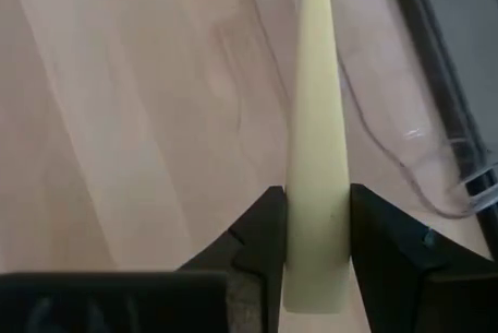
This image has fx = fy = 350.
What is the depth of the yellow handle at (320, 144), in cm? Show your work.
Physical span ≈ 1.6 cm
Opposite edges: (289, 143), (345, 145)
Span in pixels = sqrt((345 - 289)^2 + (145 - 143)^2) = 56 px
Depth = focal length * physical span / span in pixels = 350 * 1.6 / 56 = 10.0 cm
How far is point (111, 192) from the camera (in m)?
0.21
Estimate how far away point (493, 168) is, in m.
0.34
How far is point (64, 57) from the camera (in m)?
0.21
